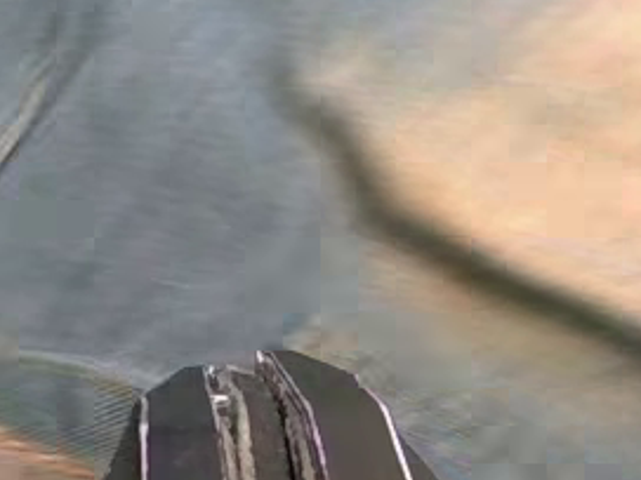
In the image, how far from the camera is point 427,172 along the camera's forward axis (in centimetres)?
24.0

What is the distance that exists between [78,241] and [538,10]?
5.76 inches

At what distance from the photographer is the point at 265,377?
0.086m

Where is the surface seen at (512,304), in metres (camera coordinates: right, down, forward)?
(0.043, 0.016, 0.224)

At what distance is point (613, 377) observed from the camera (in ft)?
0.710

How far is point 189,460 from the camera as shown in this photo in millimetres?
73

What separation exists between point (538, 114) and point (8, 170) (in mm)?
137

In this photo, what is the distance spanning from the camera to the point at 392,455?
0.247 feet

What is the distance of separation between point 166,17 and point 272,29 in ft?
0.094

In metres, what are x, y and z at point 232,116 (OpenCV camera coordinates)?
(-0.023, -0.031, 0.238)

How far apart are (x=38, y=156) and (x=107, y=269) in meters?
0.036

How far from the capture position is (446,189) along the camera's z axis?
0.238 m

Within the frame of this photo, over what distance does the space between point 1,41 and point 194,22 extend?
0.169 ft

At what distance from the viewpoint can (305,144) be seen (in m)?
0.238

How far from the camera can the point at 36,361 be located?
0.196 m

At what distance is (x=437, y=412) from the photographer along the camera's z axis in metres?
0.205

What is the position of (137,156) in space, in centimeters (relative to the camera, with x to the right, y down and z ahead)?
(-4.5, -2.1, 22.6)

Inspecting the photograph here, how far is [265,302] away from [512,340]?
57 mm
